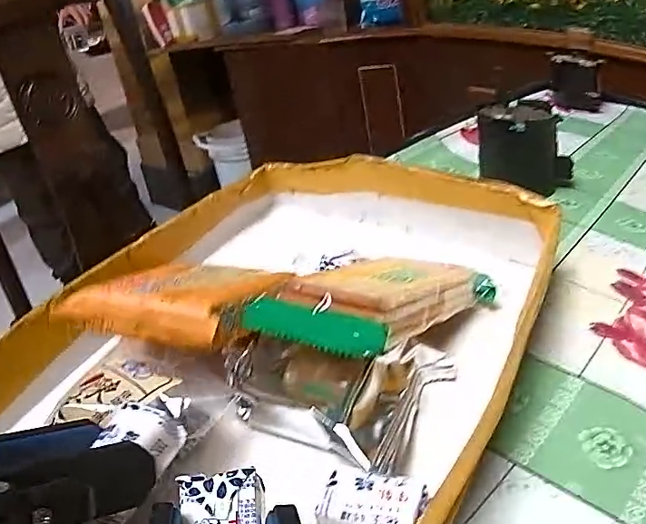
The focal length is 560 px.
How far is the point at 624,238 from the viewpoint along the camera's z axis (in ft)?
1.041

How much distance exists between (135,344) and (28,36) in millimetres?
769

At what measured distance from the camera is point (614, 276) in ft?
0.927

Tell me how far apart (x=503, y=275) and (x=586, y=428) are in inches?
4.02

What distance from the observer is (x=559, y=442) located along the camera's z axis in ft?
0.630

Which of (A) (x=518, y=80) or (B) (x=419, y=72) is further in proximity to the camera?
(B) (x=419, y=72)

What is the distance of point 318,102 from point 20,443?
1506 millimetres

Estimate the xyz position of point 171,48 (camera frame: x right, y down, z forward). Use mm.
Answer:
(-493, -776, 1829)

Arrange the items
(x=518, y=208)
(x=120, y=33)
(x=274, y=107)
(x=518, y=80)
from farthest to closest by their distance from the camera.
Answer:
(x=274, y=107) → (x=518, y=80) → (x=120, y=33) → (x=518, y=208)

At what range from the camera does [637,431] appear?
0.625 ft

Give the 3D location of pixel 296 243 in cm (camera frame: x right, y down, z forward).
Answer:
(-1.5, -1.1, 32.5)

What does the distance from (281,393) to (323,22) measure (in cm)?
154.3

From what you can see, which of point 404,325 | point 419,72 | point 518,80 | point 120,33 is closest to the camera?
point 404,325

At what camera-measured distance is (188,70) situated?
1969 millimetres

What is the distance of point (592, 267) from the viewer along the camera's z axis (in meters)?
0.293

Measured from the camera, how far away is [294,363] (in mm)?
202

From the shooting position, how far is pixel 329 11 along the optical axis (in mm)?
1512

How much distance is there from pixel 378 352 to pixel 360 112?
142.7 centimetres

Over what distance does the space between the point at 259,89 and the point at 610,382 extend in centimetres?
159.4

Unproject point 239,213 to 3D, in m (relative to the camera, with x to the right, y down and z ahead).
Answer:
(-0.050, -0.030, 0.337)

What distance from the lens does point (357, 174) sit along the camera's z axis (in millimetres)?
320

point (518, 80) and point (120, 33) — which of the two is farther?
point (518, 80)

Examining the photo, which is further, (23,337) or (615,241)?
(615,241)
